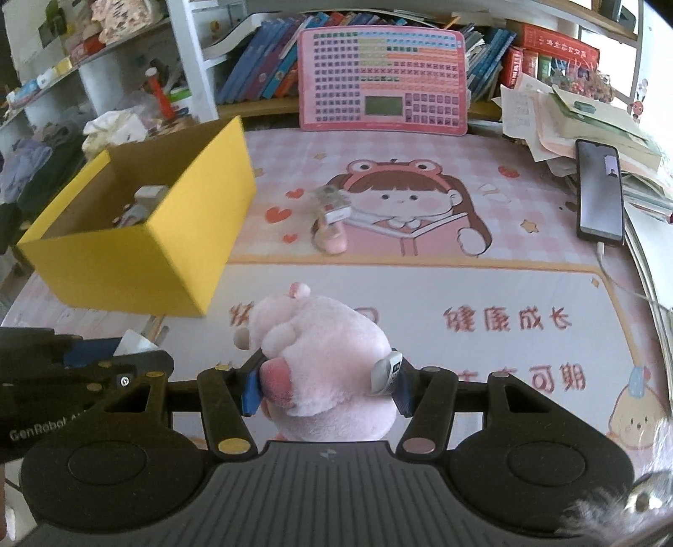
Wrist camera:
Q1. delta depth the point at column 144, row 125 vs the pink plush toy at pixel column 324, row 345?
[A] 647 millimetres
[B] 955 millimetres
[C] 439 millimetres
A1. C

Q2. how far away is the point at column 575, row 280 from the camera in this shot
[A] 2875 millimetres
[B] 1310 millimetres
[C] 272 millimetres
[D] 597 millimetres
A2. C

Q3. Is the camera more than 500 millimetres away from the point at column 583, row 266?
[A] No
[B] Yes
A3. A

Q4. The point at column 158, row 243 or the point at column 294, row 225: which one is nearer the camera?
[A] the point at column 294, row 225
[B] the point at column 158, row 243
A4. B

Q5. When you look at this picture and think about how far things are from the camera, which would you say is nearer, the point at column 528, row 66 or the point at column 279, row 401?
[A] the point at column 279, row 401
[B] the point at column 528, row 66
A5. A

